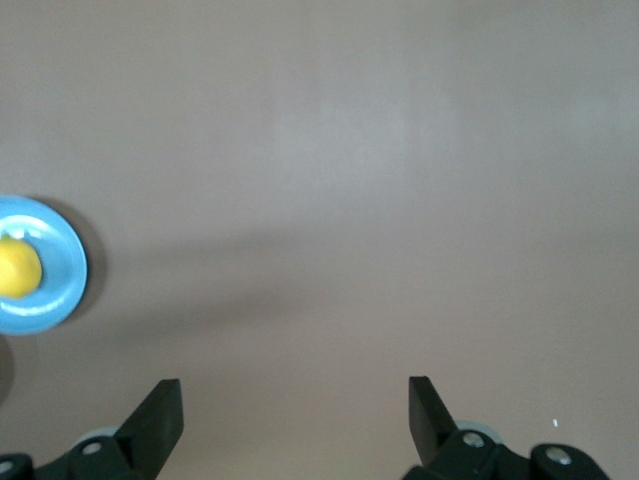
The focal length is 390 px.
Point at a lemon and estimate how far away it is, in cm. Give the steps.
Pixel: (21, 269)
Opposite edges: (20, 240), (20, 298)
Span in pixels = 298 - 240 = 58 px
Physical span ≈ 8.0 cm
Distance from the camera = focal length * physical span / span in pixels = 390 * 8.0 / 58 = 53.8 cm
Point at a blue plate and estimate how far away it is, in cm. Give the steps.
Pixel: (27, 219)
Opposite edges: (43, 205), (43, 330)
Span in pixels = 330 - 205 = 125 px
Physical span ≈ 18.2 cm
Distance from the camera = focal length * physical span / span in pixels = 390 * 18.2 / 125 = 56.8 cm
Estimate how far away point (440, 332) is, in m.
0.636
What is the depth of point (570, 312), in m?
0.649
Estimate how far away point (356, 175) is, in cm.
59.0
